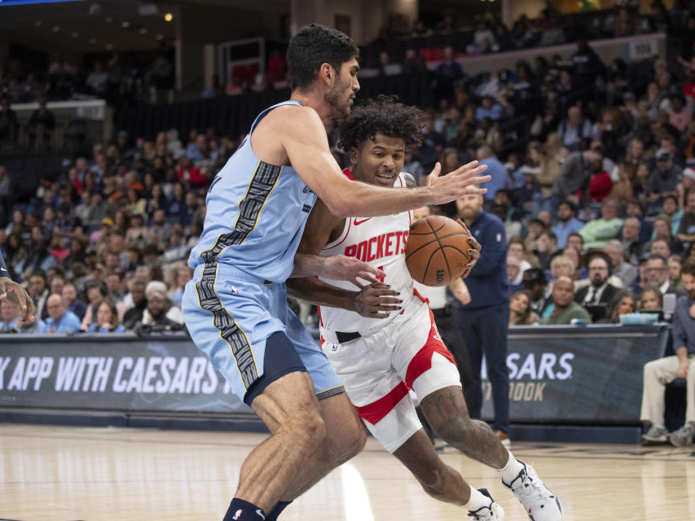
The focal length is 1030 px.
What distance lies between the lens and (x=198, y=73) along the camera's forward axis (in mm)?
27552

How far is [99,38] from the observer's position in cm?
3096

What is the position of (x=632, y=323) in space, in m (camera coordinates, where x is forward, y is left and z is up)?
(8.56, -2.36, -0.52)

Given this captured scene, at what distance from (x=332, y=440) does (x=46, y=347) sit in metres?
8.50

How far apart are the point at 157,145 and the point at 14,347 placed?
10145 millimetres

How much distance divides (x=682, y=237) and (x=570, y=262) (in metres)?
1.92

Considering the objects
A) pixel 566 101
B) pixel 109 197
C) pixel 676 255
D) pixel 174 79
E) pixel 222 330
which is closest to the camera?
pixel 222 330

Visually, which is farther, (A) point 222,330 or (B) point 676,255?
(B) point 676,255

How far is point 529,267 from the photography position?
11255 mm

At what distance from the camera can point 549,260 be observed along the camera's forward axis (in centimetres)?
1196

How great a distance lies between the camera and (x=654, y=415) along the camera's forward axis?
319 inches

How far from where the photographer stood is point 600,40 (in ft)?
62.0

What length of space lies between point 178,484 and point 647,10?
20892 mm

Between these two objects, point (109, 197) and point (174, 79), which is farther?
point (174, 79)

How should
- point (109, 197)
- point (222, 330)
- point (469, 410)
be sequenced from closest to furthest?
point (222, 330)
point (469, 410)
point (109, 197)

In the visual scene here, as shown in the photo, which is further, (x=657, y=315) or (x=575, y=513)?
(x=657, y=315)

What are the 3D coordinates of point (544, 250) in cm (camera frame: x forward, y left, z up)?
(1211, -231, 12)

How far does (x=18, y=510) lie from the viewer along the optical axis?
5.54m

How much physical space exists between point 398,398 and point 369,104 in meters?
1.37

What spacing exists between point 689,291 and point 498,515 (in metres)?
4.33

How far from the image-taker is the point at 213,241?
12.3 feet

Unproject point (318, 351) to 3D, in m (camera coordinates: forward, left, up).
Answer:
(3.94, 0.11, -0.35)

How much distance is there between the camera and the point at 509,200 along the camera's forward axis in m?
14.1
